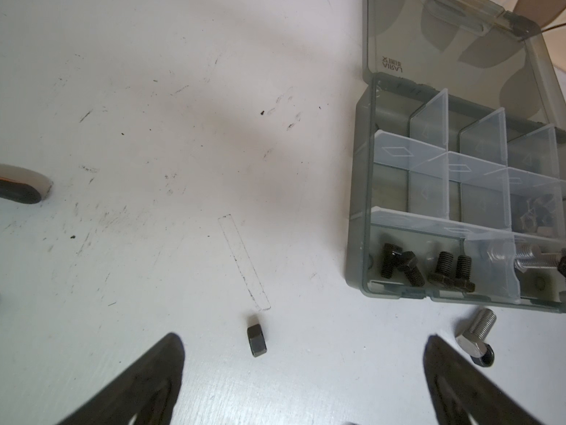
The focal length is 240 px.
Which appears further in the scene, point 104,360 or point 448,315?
point 448,315

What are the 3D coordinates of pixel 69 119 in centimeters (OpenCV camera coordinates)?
(-18.1, -7.4, 22.5)

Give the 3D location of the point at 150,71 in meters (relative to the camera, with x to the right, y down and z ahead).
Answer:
(-0.125, -0.126, 0.244)

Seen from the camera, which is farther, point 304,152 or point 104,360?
point 304,152

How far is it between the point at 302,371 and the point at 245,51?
30.6cm

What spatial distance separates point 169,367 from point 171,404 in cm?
1.3

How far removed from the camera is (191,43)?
0.842 feet

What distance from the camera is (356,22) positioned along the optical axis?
30.1cm

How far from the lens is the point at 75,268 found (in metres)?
0.208

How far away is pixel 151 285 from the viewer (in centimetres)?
21.4

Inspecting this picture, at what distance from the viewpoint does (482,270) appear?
0.796ft

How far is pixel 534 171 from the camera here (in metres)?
0.264

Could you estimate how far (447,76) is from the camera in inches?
12.13

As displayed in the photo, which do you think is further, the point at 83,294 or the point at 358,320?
the point at 358,320

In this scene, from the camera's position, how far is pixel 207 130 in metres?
0.244

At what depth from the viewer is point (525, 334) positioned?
0.865 feet

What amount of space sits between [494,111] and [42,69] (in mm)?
439

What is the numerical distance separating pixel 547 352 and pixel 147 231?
0.458 meters

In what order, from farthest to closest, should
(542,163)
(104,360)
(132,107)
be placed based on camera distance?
(542,163) > (132,107) > (104,360)

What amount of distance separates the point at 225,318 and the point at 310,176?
14.9 cm

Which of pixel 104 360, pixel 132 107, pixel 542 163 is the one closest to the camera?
pixel 104 360

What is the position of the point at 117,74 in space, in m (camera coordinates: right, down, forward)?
(-0.151, -0.120, 0.239)

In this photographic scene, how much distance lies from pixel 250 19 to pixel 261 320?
0.297m
